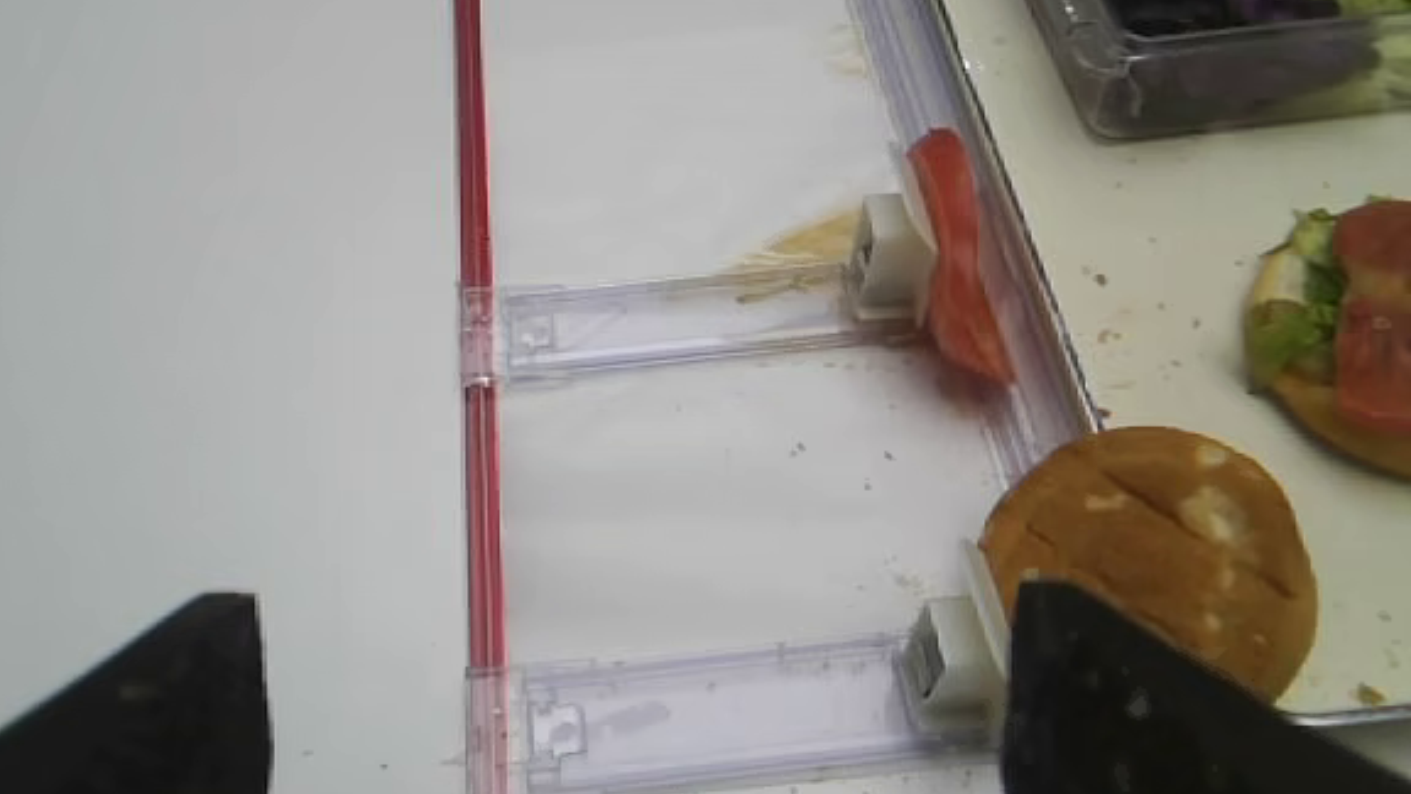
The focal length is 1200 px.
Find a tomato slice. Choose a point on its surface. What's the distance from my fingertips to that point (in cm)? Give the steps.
Where the fingertips would meet: pixel (639, 670), depth ≈ 12.1 cm
Tomato slice: pixel (961, 322), depth ≈ 35.7 cm
Ahead = object depth - fingertip depth = 35.7 - 12.1 = 23.6 cm
Right of the fingertips ≈ 9.8 cm
Down from the fingertips ≈ -4.9 cm
Distance = sqrt(ahead^2 + right^2 + down^2) = sqrt(23.6^2 + 9.8^2 + (-4.9)^2) = 26.0 cm
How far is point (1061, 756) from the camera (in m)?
0.11
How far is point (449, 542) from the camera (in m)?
0.36
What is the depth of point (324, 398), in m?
0.40
